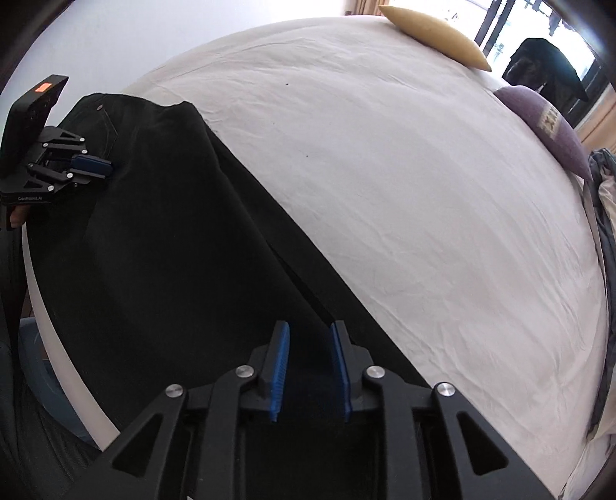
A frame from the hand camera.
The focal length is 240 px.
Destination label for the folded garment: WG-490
Distance from camera: which is greater, the spot at pixel (336, 117) or the spot at pixel (389, 259)?
The spot at pixel (336, 117).
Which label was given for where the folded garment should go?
The folded garment should go to the spot labelled WG-490.
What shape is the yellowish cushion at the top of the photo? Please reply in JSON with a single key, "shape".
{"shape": "elongated oval"}
How far does the spot at pixel (239, 112) lie from the point of view of this shot? Roughly is fine. Say it as you would aloud.
Eight inches.
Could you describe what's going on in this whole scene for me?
A pair of dark dress-like or trouser-like folds of black fabric lies spread over a bed with a white sheet, seen through a wide-angle camera. A black gripper reaches in from the bottom, and another one is at the fabric's edge on the left. Two cushions, one yellowish and one purple, sit along the far edge near a bright window.
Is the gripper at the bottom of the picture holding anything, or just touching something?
Nothing held; its jaws are open over black fabric.
Distance from the spot at pixel (336, 117) to the bed sheet seen at (423, 192)? Roughly is fine. Say it as you would aloud.
Five inches.
